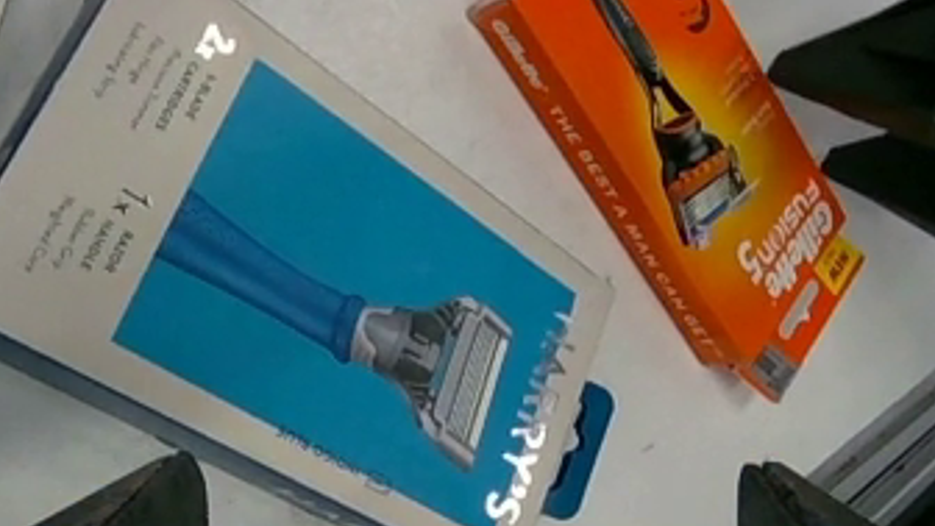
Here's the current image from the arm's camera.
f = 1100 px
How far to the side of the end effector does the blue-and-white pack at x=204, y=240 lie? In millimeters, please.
Left: 78 mm

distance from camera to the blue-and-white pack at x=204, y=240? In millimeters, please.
About 290 mm

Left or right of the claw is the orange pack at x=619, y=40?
Right

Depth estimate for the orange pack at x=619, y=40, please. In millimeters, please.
About 407 mm

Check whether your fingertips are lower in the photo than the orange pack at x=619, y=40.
Yes

